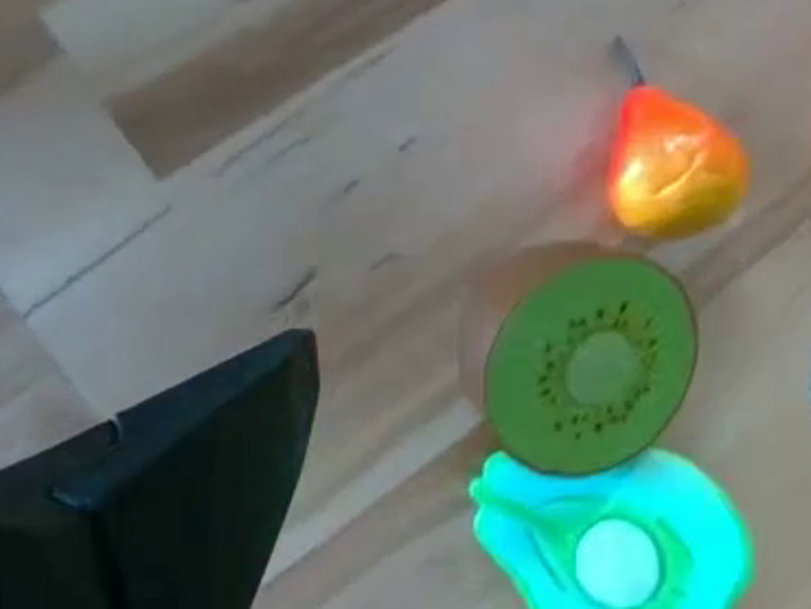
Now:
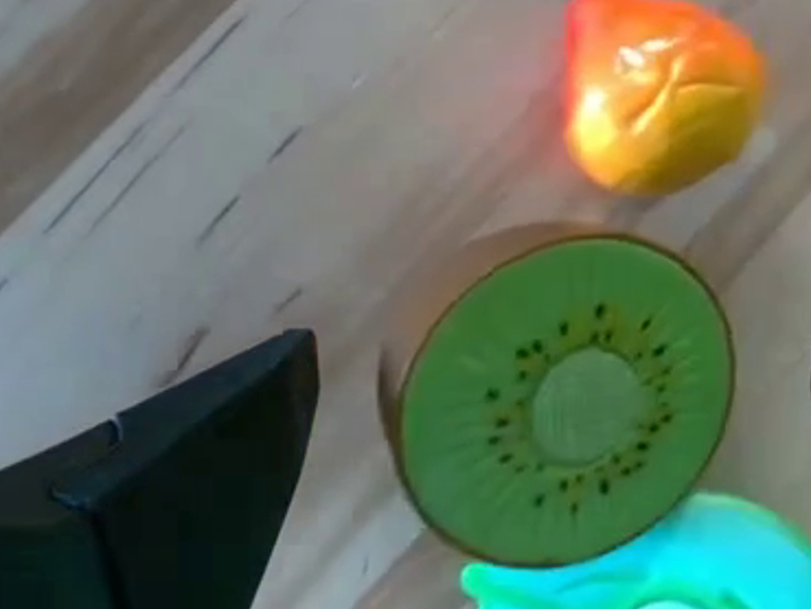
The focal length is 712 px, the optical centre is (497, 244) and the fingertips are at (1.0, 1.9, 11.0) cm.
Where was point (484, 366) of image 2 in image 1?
[548, 326]
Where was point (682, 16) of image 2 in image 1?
[703, 123]
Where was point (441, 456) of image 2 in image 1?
[508, 378]
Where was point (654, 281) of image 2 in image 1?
[658, 294]
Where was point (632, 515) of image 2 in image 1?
[611, 451]
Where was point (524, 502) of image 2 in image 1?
[549, 425]
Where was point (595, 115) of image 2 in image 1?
[634, 179]
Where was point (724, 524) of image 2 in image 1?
[667, 473]
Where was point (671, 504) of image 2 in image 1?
[637, 450]
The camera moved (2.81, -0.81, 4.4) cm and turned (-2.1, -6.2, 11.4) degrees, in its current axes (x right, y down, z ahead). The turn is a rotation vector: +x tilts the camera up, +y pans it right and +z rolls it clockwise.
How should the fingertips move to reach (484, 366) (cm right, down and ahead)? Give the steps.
Same point in image 1: (548, 326)
Lens distortion: small
Without the rotation = (548, 326) rotated by (2.1, 6.2, -11.4) degrees = (638, 281)
Parallax in x = 638 - 484 = 154 px
Pixels from centre = 638 - 497 = 141 px
Depth = (focal length · move right - pixels from centre · move ahead) / parallax = (712 · 2.81 - 141 · 4.4) / 154 = (2000.72 - 620.4) / 154 = 1380.32 / 154 = 9.0 cm
Right of the camera = (x - centre x) · depth / focal length = (484 - 497) · 9.0 / 712 = -0.2 cm
Down from the camera = (y - centre y) · depth / focal length = (366 - 244) · 9.0 / 712 = 1.5 cm
Offset = (right, down, depth) - fingertips = (-0.2, 1.5, 9.0) - (1.0, 1.9, 11.0) = (-1.2, -0.4, -2.0) cm
Would closing now pinch that exact spot? maybe
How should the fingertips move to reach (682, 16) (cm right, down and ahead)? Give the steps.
Same point in image 1: (703, 123)
Lens distortion: small
Without the rotation = (703, 123) rotated by (2.1, 6.2, -11.4) degrees = (759, 43)
Parallax in x = 759 - 682 = 77 px
Pixels from centre = 759 - 497 = 262 px
Depth = (focal length · move right - pixels from centre · move ahead) / parallax = (712 · 2.81 - 262 · 4.4) / 77 = (2000.72 - 1152.8) / 77 = 847.92 / 77 = 11.0 cm
Right of the camera = (x - centre x) · depth / focal length = (682 - 497) · 11.0 / 712 = 2.9 cm
Down from the camera = (y - centre y) · depth / focal length = (16 - 244) · 11.0 / 712 = -3.5 cm
Offset = (right, down, depth) - fingertips = (2.9, -3.5, 11.0) - (1.0, 1.9, 11.0) = (1.9, -5.4, 0.0) cm
Would closing now pinch that exact spot? no
